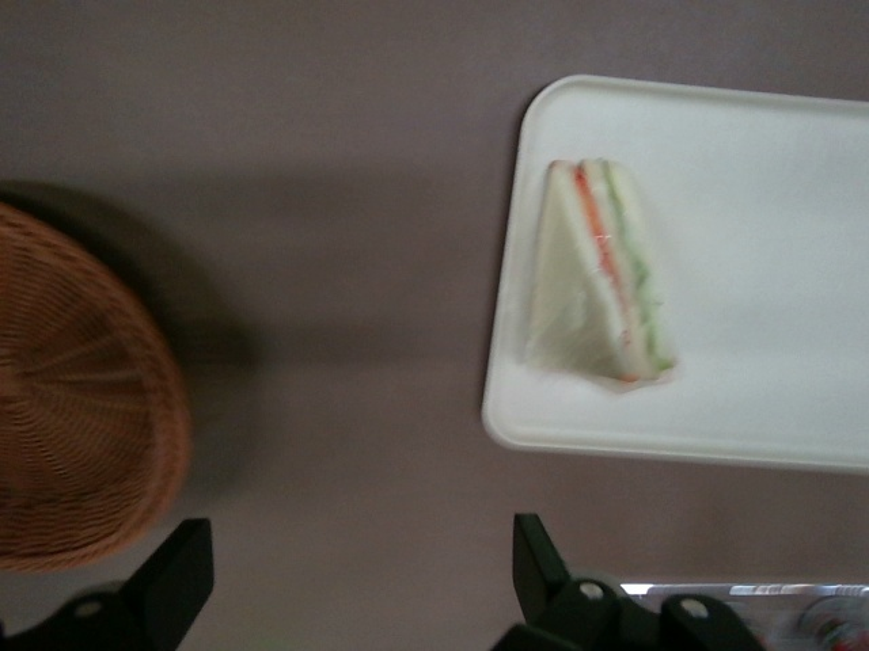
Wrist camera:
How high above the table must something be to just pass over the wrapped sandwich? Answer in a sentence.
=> The top of the wrapped sandwich is 4 in above the table.
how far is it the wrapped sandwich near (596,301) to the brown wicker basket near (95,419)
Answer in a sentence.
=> The distance from the wrapped sandwich near (596,301) to the brown wicker basket near (95,419) is 15 in.
